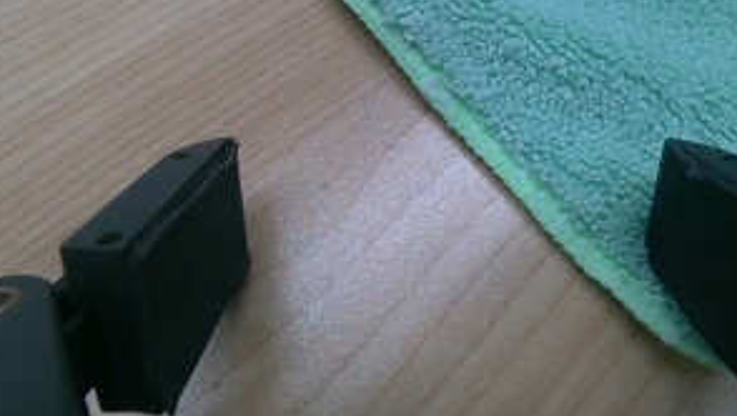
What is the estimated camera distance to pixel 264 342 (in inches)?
4.02

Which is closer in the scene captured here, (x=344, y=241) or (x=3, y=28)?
(x=344, y=241)

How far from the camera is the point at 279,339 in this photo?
10.2 cm

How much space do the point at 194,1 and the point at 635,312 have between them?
0.117 meters

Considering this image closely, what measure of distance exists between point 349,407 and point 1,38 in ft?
0.368

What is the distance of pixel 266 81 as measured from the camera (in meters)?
0.120

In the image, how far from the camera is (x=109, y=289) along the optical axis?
0.214ft

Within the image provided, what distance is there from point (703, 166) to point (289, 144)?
3.02 inches

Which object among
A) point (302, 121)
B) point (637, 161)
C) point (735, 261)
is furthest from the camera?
point (302, 121)

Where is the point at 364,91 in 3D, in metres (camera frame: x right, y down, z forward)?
(-0.001, -0.025, 0.118)

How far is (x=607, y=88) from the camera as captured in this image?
0.097 metres

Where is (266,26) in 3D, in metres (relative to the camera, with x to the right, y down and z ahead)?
(-0.023, -0.042, 0.125)

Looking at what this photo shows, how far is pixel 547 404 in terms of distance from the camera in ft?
0.313

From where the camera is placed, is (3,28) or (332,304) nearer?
(332,304)

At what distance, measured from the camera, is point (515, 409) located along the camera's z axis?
9.6cm

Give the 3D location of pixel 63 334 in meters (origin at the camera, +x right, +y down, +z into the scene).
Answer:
(-0.033, 0.014, 0.062)

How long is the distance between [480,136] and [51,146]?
8.9cm

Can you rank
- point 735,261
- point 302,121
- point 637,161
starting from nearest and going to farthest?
point 735,261
point 637,161
point 302,121

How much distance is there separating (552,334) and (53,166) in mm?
105

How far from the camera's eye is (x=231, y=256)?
0.086 meters

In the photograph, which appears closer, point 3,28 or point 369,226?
point 369,226

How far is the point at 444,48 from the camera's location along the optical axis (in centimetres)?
10.2
